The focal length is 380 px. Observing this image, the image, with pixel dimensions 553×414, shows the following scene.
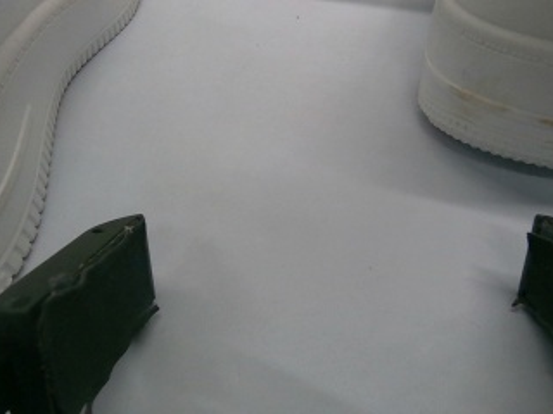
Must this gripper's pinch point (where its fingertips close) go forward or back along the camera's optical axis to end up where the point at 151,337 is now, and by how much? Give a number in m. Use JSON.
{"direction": "back", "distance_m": 0.018}

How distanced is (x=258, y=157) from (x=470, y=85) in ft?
0.24

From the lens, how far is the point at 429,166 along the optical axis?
4.96 inches

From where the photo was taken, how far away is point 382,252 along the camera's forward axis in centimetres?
10.6

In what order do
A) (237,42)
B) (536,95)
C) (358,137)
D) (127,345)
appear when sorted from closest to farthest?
(127,345)
(536,95)
(358,137)
(237,42)

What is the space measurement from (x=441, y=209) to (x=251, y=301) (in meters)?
0.07

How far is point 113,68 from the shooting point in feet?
0.57

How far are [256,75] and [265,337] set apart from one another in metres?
0.12

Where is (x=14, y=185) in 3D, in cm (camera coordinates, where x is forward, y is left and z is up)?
(10.6, 7.1, 0.6)

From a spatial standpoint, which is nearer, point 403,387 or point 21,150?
point 403,387

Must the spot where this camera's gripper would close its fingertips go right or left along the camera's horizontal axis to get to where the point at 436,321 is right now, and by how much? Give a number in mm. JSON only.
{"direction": "right", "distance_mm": 24}

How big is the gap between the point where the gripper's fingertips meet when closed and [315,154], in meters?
0.03

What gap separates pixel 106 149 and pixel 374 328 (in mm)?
110

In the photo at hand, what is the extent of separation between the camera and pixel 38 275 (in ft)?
0.21

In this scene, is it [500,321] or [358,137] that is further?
[358,137]

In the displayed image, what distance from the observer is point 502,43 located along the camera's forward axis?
0.325ft

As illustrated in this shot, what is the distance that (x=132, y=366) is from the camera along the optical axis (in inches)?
3.53

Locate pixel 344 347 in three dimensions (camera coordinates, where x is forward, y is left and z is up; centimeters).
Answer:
(9.0, -1.7, -3.4)

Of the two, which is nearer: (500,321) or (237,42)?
(500,321)

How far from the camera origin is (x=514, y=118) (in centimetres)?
10.7

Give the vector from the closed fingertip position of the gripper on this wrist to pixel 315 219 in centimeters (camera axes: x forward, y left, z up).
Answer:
(0.3, 0.5, 0.2)

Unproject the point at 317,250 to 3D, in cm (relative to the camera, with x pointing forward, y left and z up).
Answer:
(10.8, -1.2, -1.3)

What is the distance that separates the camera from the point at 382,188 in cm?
12.1

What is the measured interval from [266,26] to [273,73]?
43 millimetres

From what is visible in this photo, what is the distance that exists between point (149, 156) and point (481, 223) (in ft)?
0.37

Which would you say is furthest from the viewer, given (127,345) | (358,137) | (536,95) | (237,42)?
(237,42)

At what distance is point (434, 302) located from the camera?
0.313ft
